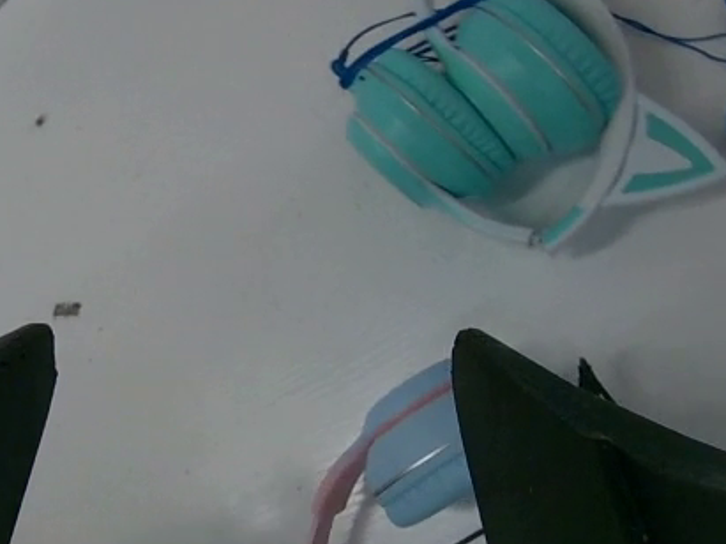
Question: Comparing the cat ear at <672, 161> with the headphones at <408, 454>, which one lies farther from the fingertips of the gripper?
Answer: cat ear

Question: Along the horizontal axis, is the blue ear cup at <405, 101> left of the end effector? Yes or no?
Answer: no

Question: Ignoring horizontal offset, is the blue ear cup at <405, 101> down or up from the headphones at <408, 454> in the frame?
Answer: up

